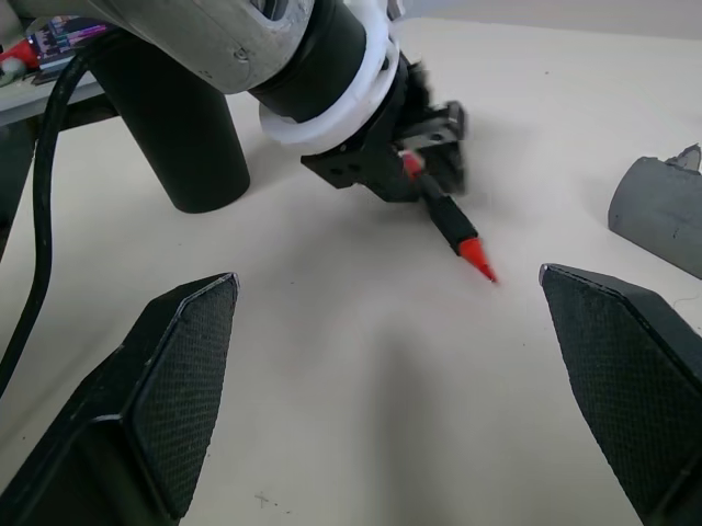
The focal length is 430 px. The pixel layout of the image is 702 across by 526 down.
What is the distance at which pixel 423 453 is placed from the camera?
142 mm

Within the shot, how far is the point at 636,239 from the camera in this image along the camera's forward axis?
0.650 ft

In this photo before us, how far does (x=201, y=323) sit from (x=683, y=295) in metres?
0.188

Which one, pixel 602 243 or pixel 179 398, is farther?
pixel 602 243

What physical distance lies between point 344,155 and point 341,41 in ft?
0.148

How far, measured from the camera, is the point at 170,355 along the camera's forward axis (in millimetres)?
65

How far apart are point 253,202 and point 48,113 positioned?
0.155 meters

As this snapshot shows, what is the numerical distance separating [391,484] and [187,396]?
0.306ft

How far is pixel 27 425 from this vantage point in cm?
19.5

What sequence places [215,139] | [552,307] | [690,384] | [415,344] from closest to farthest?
1. [690,384]
2. [552,307]
3. [415,344]
4. [215,139]

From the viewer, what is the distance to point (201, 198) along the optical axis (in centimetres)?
30.2

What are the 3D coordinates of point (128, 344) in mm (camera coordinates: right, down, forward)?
(-33, 13, 65)

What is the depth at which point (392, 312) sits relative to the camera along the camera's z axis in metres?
0.195

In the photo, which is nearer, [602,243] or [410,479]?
[410,479]

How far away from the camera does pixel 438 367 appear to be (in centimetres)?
16.7

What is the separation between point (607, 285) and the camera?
0.079 m

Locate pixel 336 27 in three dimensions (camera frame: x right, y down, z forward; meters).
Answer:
(-0.003, -0.084, 0.154)

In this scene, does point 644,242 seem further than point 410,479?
Yes

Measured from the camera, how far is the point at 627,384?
70mm

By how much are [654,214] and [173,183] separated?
0.900 feet

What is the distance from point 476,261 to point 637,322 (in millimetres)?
136

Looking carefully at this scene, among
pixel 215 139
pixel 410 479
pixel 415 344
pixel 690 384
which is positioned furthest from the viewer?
pixel 215 139

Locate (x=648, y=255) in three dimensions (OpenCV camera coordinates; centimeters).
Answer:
(13.8, -0.2, 19.3)
